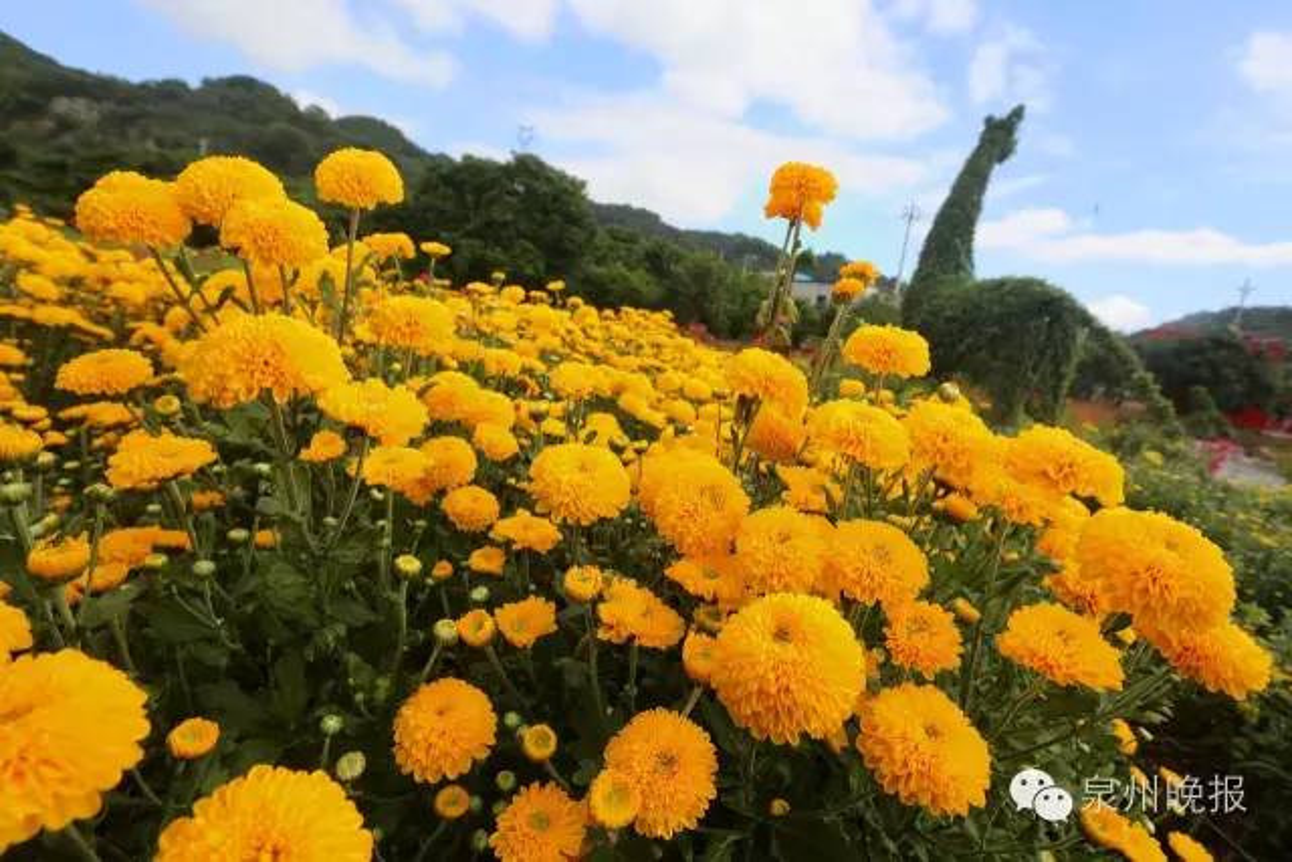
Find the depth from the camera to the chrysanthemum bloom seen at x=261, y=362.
0.351 meters
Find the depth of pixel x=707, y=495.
0.368 meters
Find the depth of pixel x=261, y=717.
0.354 meters
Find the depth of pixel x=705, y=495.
0.368 meters
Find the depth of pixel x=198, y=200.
0.387 meters
